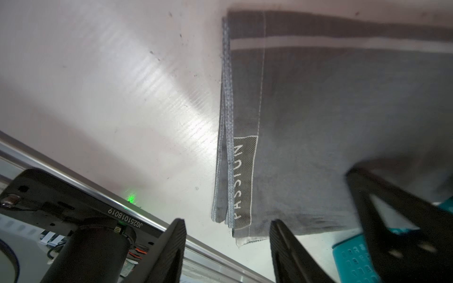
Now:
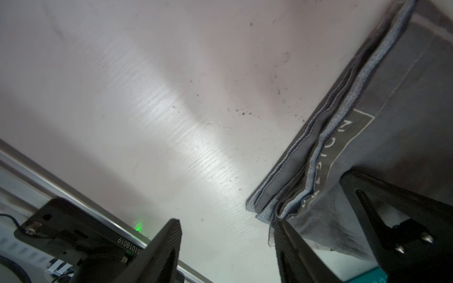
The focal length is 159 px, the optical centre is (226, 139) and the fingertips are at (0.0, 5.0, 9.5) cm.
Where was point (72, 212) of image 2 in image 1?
[51, 183]
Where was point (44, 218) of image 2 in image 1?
[21, 190]
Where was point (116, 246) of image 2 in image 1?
[107, 217]
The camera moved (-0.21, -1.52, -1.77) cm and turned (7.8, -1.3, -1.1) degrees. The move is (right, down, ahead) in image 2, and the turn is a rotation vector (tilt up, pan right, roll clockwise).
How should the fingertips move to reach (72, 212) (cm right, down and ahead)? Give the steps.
Match in image 1: (51, 183)
Lens distortion: small
Corrected for the turn = (51, 183) rotated by (-7.8, 1.3, 1.1) degrees = (50, 202)
Shift in x = 50 − 72 = -22 px
Pixels from centre = 50 − 226 = -176 px
Depth = (focal length × move right − pixels from centre × move ahead) / shift = (159 × (-0.21) − (-176) × (-1.77)) / (-22) = (-33.39 − 311.52) / (-22) = -344.91 / (-22) = 15.7 cm
Right of the camera ≈ -15.4 cm
Down from the camera ≈ 6.8 cm
From the fingertips = (right, down, depth) − fingertips = (-15.4, 6.8, 15.7) − (0.0, 5.0, 9.5) = (-15.4, 1.8, 6.2) cm
Is that point where the fingertips would close? no
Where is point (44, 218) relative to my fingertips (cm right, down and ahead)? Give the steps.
Match in image 1: (21, 190)
Lens distortion: small
Corrected for the turn = (21, 190) rotated by (-7.8, 1.3, 1.1) degrees = (19, 209)
Shift in x = 19 − 44 = -25 px
Pixels from centre = 19 − 226 = -207 px
Depth = (focal length × move right − pixels from centre × move ahead) / shift = (159 × (-0.21) − (-207) × (-1.77)) / (-25) = (-33.39 − 366.39) / (-25) = -399.78 / (-25) = 16.0 cm
Right of the camera ≈ -18.4 cm
Down from the camera ≈ 7.5 cm
From the fingertips = (right, down, depth) − fingertips = (-18.4, 7.5, 16.0) − (0.0, 5.0, 9.5) = (-18.4, 2.5, 6.5) cm
Is that point where the fingertips would close? no
